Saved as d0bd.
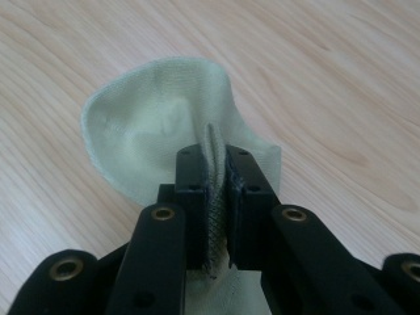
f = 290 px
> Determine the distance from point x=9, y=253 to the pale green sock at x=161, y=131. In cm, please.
~11.6 cm
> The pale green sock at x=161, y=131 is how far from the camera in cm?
~11.2 cm
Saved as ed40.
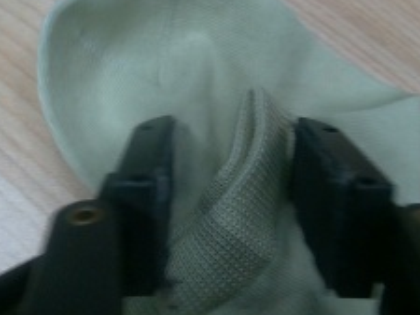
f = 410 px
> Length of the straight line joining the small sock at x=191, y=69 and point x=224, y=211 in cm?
~3.5 cm
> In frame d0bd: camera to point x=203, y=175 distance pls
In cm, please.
~8.6 cm
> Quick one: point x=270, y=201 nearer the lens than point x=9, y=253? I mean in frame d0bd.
Yes
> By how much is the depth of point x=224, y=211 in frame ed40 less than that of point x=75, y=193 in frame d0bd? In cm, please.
7.4 cm
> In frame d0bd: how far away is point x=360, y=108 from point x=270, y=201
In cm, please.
~17.7 cm
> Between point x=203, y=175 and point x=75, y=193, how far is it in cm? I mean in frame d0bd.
~11.1 cm
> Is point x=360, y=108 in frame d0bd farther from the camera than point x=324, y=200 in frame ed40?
Yes
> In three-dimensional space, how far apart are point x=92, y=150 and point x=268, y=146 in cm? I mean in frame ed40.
~4.1 cm
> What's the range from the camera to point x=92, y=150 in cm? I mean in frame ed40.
~9.4 cm
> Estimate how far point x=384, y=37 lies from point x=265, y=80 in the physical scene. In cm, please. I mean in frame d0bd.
~11.8 cm
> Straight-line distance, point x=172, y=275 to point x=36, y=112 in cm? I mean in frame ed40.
~5.8 cm
